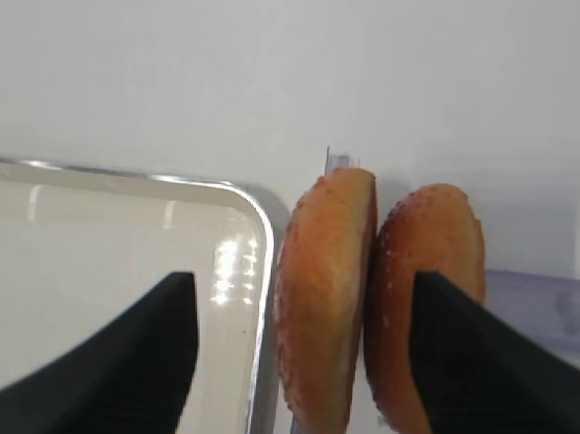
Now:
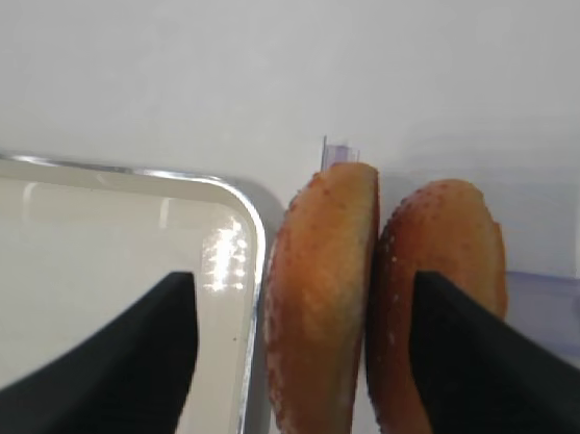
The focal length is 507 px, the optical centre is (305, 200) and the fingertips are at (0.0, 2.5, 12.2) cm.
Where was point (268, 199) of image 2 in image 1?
[275, 203]
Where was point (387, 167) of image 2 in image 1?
[386, 175]
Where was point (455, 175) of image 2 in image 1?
[447, 182]
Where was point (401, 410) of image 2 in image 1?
[394, 385]
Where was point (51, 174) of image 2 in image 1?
[57, 177]
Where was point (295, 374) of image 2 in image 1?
[301, 345]
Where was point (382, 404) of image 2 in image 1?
[378, 382]
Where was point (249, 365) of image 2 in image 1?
[258, 353]
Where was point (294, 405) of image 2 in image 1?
[300, 373]
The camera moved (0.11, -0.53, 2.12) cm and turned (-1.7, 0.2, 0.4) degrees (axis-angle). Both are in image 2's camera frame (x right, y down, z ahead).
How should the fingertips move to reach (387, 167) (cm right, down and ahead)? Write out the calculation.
In image 1: (386, 175)
Lens distortion: small
With the camera's turn undone = (386, 175) rotated by (1.7, -0.2, -0.4) degrees = (384, 159)
Parallax in y = 159 - 167 = -8 px, too small to triangulate
Depth ≈ 23.3 cm
Right of the camera = (x - centre x) * depth / focal length = (387 - 305) * 23.3 / 507 = 3.8 cm
Down from the camera = (y - centre y) * depth / focal length = (167 - 200) * 23.3 / 507 = -1.5 cm
From the fingertips = (right, down, depth) - fingertips = (3.8, -1.5, 23.3) - (0.0, 2.5, 12.2) = (3.8, -4.0, 11.1) cm
If I closed now, would that point be between the fingertips? no
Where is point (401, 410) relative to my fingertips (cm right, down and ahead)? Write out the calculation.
In image 1: (394, 385)
Lens distortion: small
With the camera's turn undone = (394, 385) rotated by (1.7, -0.2, -0.4) degrees = (392, 367)
Parallax in y = 367 - 410 = -43 px
Pixels from centre = 367 - 200 = 167 px
Depth = (focal length * move down - pixels from centre * move ahead) / parallax = (507 * (-0.53) - 167 * 2.12) / (-43) = (-268.71 - 354.04) / (-43) = -622.75 / (-43) = 14.5 cm
Right of the camera = (x - centre x) * depth / focal length = (401 - 305) * 14.5 / 507 = 2.7 cm
Down from the camera = (y - centre y) * depth / focal length = (410 - 200) * 14.5 / 507 = 6.0 cm
From the fingertips = (right, down, depth) - fingertips = (2.7, 6.0, 14.5) - (0.0, 2.5, 12.2) = (2.7, 3.5, 2.3) cm
If I closed now, would that point be between the fingertips? no
